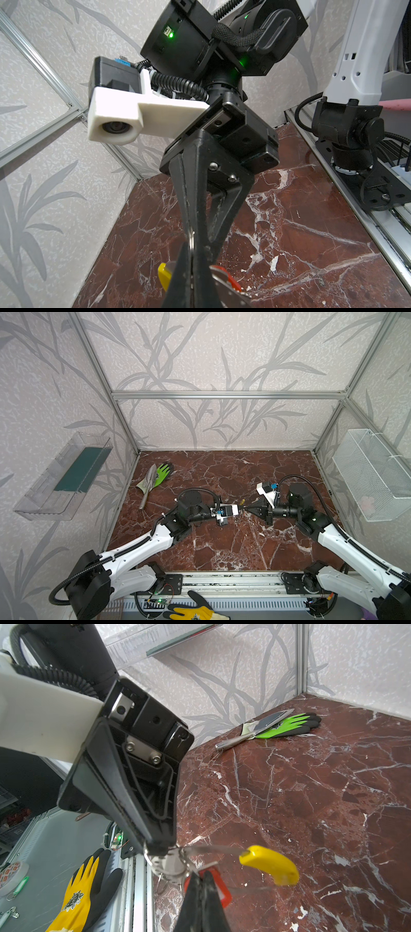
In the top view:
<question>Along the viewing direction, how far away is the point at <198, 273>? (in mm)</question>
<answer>70 mm.</answer>
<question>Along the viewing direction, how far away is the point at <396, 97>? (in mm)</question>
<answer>467 mm.</answer>
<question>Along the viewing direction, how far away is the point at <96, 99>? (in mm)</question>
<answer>98 mm.</answer>
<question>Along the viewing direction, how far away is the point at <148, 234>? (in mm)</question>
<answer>525 mm.</answer>
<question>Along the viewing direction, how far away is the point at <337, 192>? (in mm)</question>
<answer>366 mm.</answer>
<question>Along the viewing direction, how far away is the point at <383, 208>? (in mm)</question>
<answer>299 mm.</answer>
